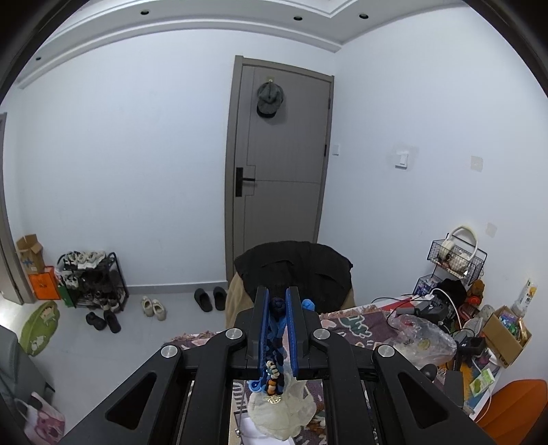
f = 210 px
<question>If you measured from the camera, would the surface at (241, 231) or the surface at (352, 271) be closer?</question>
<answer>surface at (352, 271)</answer>
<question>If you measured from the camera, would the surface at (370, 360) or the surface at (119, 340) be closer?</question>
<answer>surface at (370, 360)</answer>
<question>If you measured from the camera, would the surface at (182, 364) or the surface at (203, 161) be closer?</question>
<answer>surface at (182, 364)</answer>
